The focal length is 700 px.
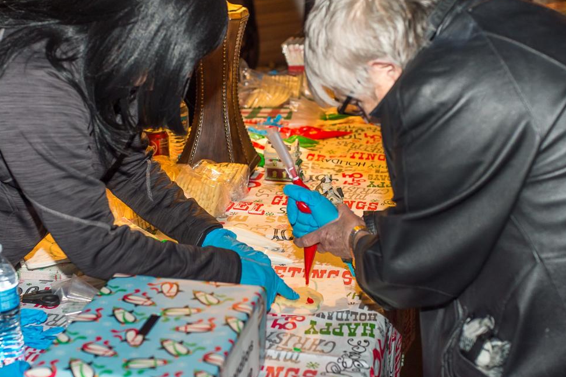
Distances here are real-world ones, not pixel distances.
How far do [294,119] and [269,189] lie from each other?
2.18ft

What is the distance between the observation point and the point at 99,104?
3.96 feet

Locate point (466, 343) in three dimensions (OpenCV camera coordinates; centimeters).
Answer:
(30, 26, 117)

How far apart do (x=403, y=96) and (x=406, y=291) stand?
0.32m

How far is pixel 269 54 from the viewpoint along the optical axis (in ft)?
19.9

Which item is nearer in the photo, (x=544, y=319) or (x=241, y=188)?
(x=544, y=319)

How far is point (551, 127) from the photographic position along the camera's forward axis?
1.03m

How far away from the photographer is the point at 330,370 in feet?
3.82

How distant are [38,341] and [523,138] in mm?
882

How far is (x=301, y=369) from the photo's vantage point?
1.16 meters

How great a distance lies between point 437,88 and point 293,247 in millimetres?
696

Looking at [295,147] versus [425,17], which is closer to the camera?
[425,17]

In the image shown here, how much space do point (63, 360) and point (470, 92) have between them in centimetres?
68

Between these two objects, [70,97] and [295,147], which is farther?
[295,147]

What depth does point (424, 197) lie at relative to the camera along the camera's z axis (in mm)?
1077

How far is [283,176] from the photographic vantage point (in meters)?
2.02

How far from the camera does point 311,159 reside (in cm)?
221

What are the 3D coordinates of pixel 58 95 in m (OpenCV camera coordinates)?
(-0.36, -0.15, 1.13)

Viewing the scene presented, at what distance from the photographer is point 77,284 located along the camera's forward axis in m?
1.42

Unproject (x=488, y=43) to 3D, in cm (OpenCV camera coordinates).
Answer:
(31, -22, 106)

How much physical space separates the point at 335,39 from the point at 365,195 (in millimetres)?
836

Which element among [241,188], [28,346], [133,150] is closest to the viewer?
[28,346]

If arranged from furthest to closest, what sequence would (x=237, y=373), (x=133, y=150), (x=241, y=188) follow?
1. (x=241, y=188)
2. (x=133, y=150)
3. (x=237, y=373)
